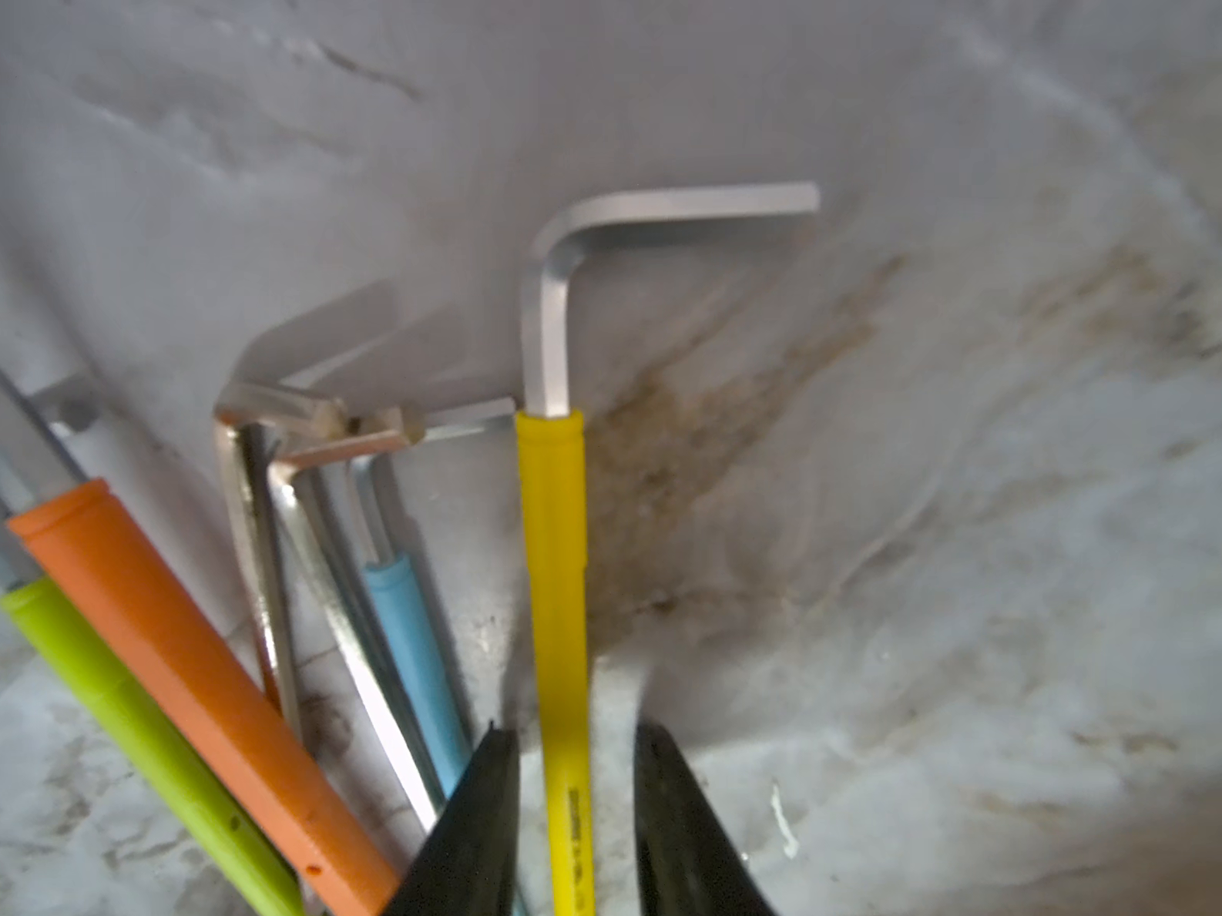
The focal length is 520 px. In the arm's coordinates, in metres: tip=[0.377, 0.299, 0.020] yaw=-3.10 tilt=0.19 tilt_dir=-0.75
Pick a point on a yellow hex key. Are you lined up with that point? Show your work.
Yellow hex key: pixel (555, 560)
Where the gripper would land: (582, 756)
Error right in the picture ≈ -0.003 m
Error up in the picture ≈ 0.041 m
Picture right, in the arm's axes = (cos(yaw), sin(yaw)) = (cos(-3.10), sin(-3.10)) = (-0.999, -0.042)
Picture up, in the arm's axes = (-sin(yaw), cos(yaw)) = (0.042, -0.999)
Move = error right × picture right + error up × picture up = -0.003 × (-0.999, -0.042) + 0.041 × (0.042, -0.999) = (0.005, -0.041) m
New position = tip + move = (0.377, 0.299) + (0.005, -0.041) = (0.382, 0.258) m
Distance to move = √(0.005² + (-0.041)²) = 0.041 m
Lined up (within 0.02 m)? 0.041 ≥ 0.02, so no
